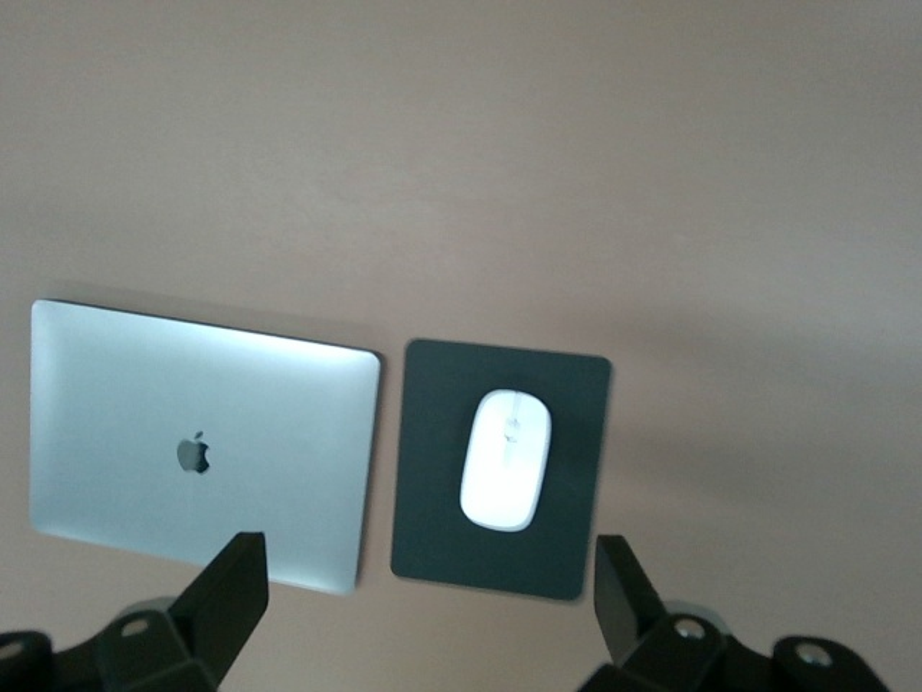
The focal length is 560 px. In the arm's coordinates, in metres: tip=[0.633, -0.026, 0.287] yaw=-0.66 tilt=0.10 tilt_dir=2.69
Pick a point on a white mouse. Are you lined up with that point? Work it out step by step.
White mouse: at (510, 433)
Going straight down, the gripper lands at: (486, 391)
Error right in the picture ≈ 0.019 m
Error up in the picture ≈ -0.029 m
Picture right, in the arm's axes = (cos(yaw), sin(yaw)) = (cos(-0.66), sin(-0.66)) = (0.790, -0.613)
Picture up, in the arm's axes = (-sin(yaw), cos(yaw)) = (0.613, 0.790)
Move = error right × picture right + error up × picture up = 0.019 × (0.790, -0.613) + (-0.029) × (0.613, 0.790) = (-0.003, -0.035) m
New position = tip + move = (0.633, -0.026) + (-0.003, -0.035) = (0.630, -0.061) m
Length of the move = √((-0.003)² + (-0.035)²) = 0.035 m
Lined up (within 0.02 m)? 0.035 ≥ 0.02, so no
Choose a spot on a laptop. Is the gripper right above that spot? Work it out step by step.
Laptop: at (183, 436)
Going straight down, the gripper lands at: (486, 391)
Error right in the picture ≈ -0.254 m
Error up in the picture ≈ -0.035 m
Picture right, in the arm's axes = (cos(yaw), sin(yaw)) = (cos(-0.66), sin(-0.66)) = (0.790, -0.613)
Picture up, in the arm's axes = (-sin(yaw), cos(yaw)) = (0.613, 0.790)
Move = error right × picture right + error up × picture up = -0.254 × (0.790, -0.613) + (-0.035) × (0.613, 0.790) = (-0.222, 0.128) m
New position = tip + move = (0.633, -0.026) + (-0.222, 0.128) = (0.411, 0.102) m
Length of the move = √((-0.222)² + 0.128²) = 0.256 m
Lined up (within 0.02 m)? 0.256 ≥ 0.02, so no
